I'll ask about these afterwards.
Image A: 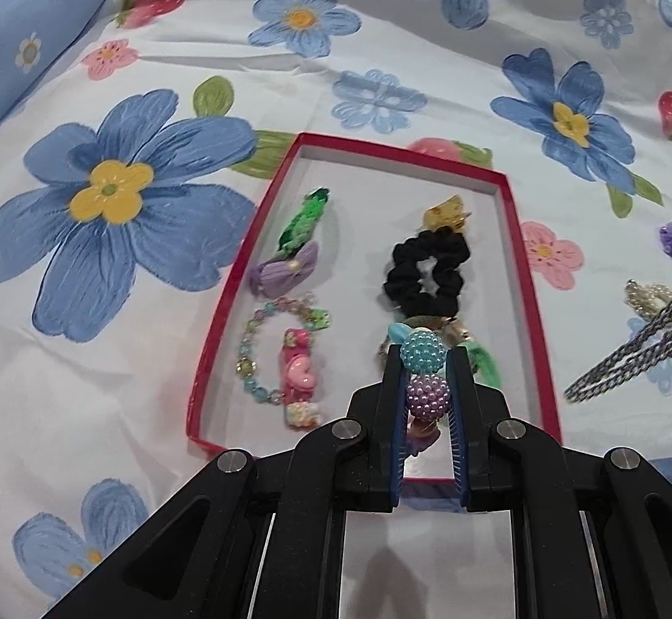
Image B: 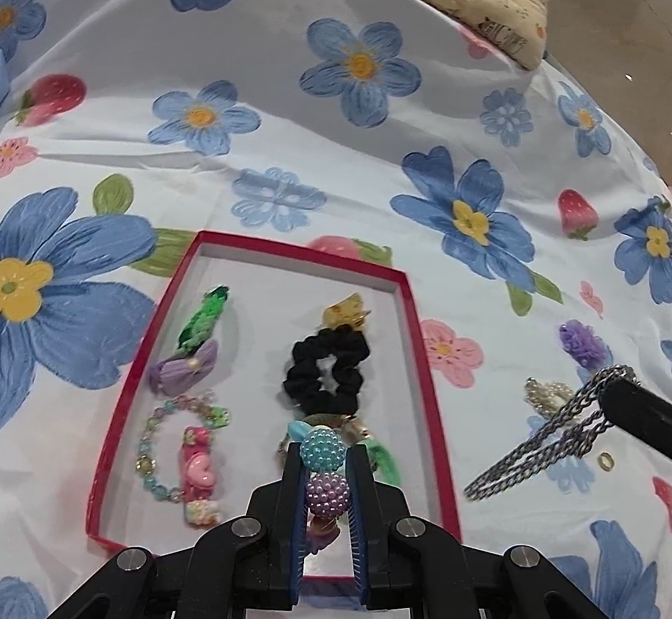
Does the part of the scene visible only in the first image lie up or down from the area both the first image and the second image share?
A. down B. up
A
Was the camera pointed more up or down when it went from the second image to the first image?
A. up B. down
B
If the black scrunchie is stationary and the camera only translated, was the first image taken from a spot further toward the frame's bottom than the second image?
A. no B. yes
B
